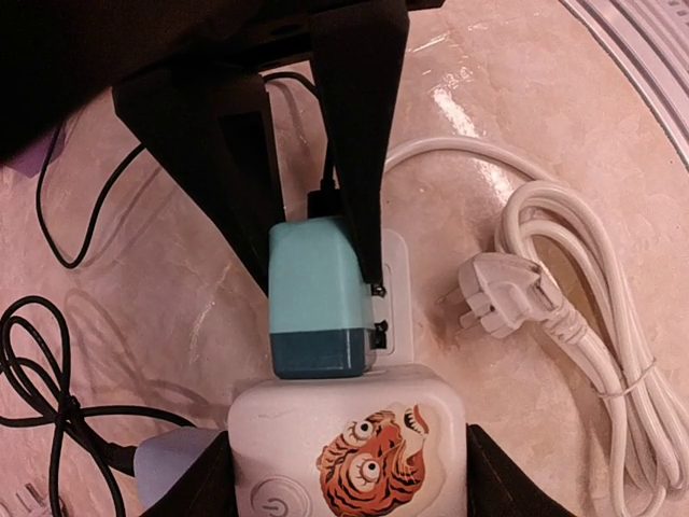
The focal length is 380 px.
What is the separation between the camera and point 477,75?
0.592 feet

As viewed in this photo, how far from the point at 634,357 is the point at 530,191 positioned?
0.084 m

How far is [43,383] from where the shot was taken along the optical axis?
193 mm

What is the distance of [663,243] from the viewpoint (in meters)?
0.151

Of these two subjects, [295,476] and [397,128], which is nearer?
[295,476]

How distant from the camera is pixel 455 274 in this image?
6.56 inches

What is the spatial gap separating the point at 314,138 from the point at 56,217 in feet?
0.620

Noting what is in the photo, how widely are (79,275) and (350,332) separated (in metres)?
0.197

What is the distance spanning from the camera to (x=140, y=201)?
0.651 feet

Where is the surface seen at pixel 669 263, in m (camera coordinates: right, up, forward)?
(0.169, -0.002, 0.149)

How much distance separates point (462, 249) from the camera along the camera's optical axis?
0.550ft

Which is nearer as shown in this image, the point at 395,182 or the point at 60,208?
the point at 395,182

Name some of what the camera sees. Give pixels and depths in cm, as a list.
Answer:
- white tiger cube socket (350,436): 7.6 cm
- teal plug (314,296): 10.2 cm

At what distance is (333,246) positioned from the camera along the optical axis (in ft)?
0.339

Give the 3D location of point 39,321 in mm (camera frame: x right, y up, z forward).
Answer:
(-211, -43, 200)

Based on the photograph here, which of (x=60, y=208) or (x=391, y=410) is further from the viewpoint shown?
(x=60, y=208)

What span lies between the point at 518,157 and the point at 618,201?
0.195 ft

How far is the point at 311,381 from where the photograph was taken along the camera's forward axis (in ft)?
0.287
